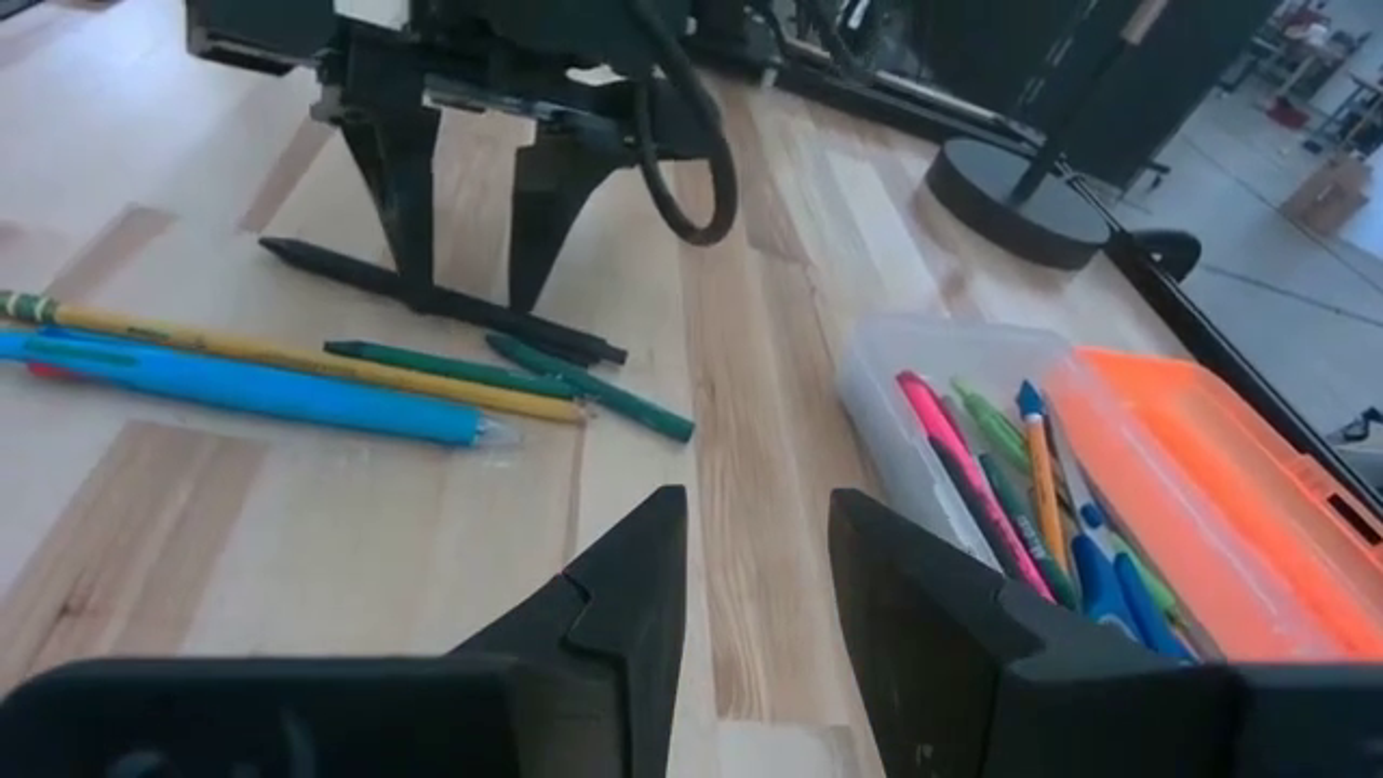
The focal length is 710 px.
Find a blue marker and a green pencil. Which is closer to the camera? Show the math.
Blue marker: at (232, 385), depth: about 21.2 cm
Green pencil: at (632, 407), depth: about 27.2 cm
Depths: 21.2 < 27.2
Answer: blue marker
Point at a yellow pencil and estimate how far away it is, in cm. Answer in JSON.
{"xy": [35, 310], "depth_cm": 21.2}
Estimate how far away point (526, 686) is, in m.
0.036
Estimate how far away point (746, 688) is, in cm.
21.1
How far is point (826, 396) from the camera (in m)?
0.327
